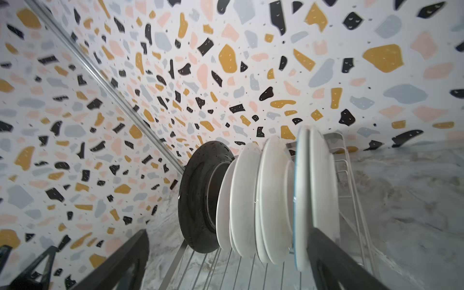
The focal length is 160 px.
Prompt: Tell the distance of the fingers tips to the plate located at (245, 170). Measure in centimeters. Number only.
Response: 16.9

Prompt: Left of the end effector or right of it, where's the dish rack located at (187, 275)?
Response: left

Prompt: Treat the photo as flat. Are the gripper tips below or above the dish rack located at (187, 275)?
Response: above

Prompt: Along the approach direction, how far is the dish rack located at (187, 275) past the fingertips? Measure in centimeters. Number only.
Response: 16.5

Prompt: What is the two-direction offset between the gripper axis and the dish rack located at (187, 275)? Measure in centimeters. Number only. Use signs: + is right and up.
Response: [-10.5, -37.0]

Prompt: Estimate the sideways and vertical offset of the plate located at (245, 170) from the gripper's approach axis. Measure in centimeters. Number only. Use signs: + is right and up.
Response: [2.6, -6.5]

